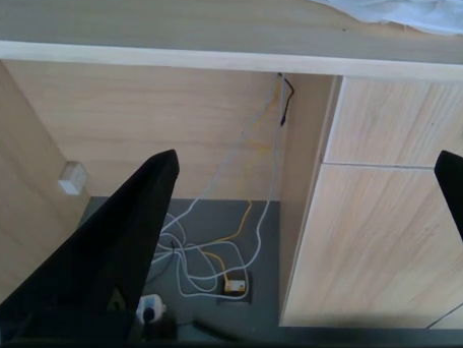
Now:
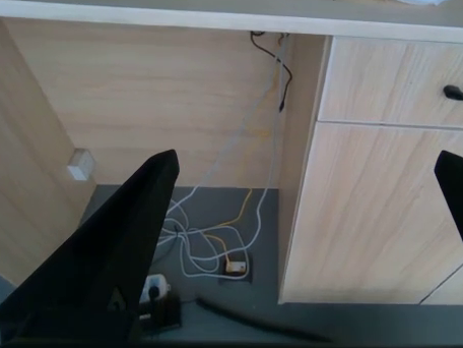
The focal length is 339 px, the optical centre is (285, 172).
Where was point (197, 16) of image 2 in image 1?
[181, 55]
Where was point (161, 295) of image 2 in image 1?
[157, 317]
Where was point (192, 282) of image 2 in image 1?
[189, 302]
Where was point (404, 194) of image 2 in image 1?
[417, 232]
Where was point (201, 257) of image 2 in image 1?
[199, 277]
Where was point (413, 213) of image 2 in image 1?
[426, 249]
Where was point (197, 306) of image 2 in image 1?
[194, 329]
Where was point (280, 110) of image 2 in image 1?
[281, 124]
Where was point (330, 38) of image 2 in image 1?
[339, 77]
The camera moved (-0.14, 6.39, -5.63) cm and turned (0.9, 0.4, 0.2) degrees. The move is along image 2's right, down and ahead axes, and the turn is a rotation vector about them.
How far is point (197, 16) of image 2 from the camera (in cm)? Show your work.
Match in image 1: (181, 55)
Lens distortion: small
Without the rotation = (181, 55) rotated by (-0.9, -0.4, -0.2) degrees = (179, 61)
Shift in y = 61 − 16 = 45 px
Pixels from centre = 61 − 172 = -111 px
Depth = (focal length × move down − pixels from centre × move ahead) ÷ shift = (339 × 6.39 − (-111) × (-5.63)) ÷ 45 = (2166.21 − 624.93) ÷ 45 = 1541.28 ÷ 45 = 34.3 cm
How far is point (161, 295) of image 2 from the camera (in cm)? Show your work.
Match in image 1: (157, 317)
Lens distortion: small
Without the rotation = (157, 317) rotated by (-0.9, -0.4, -0.2) degrees = (154, 324)
Shift in y = 324 − 295 = 29 px
Pixels from centre = 324 − 172 = 152 px
Depth = (focal length × move down − pixels from centre × move ahead) ÷ shift = (339 × 6.39 − 152 × (-5.63)) ÷ 29 = (2166.21 − (-855.76)) ÷ 29 = 3021.97 ÷ 29 = 104.2 cm
